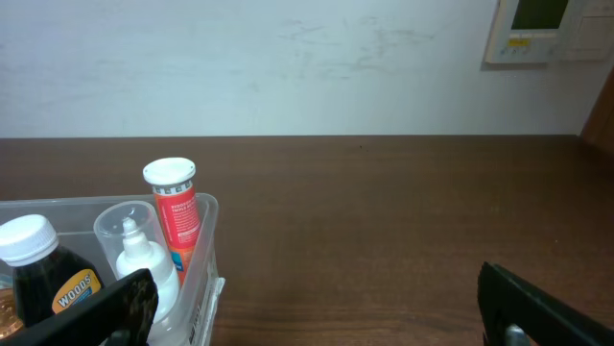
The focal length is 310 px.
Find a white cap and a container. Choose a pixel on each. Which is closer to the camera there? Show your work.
White cap: pixel (29, 236), depth ≈ 19.7 cm
Container: pixel (182, 330), depth ≈ 17.6 cm
Comparison: 17.6 < 19.7
Answer: container
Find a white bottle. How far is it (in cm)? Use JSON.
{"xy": [144, 254], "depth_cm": 17.4}
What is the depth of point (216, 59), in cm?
56.1
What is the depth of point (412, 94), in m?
0.59
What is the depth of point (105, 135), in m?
0.63
